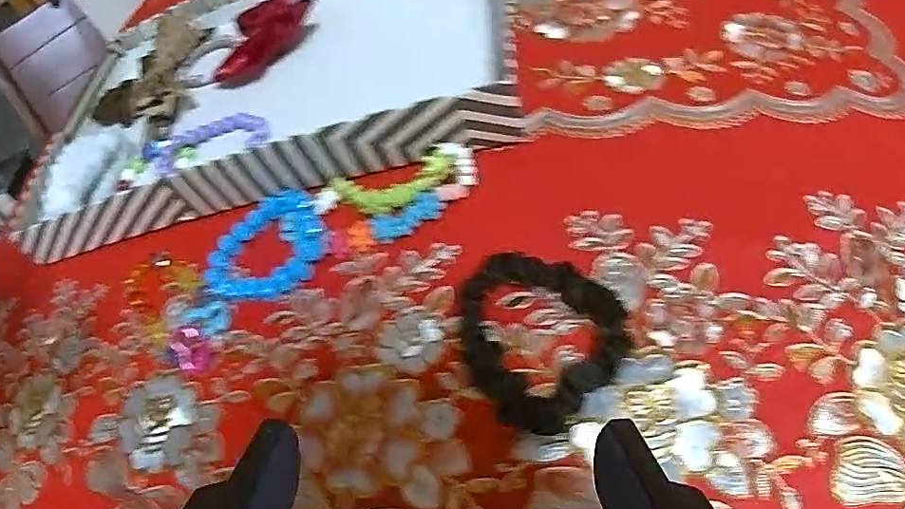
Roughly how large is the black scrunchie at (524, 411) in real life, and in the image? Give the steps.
True size: about 5.6 cm
Opposite edges: (481, 392), (586, 278)
Size in pixels = sqrt((586 - 481)^2 + (392 - 278)^2) = 155 px
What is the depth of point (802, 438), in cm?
16.3
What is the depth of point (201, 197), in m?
0.29
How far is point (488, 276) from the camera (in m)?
0.22
